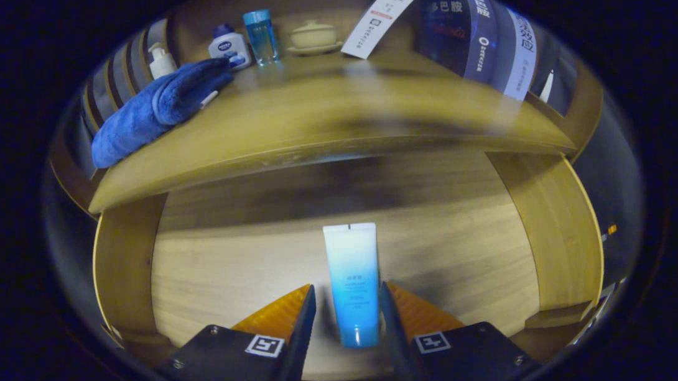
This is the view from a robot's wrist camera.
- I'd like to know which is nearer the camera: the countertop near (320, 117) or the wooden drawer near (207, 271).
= countertop
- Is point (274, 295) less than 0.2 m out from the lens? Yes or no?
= yes
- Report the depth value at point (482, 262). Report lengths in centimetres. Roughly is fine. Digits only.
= 15
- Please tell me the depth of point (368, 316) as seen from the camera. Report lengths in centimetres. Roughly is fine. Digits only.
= 11
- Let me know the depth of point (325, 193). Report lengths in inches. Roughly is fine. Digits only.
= 8
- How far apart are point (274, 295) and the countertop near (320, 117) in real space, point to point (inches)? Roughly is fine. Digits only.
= 7
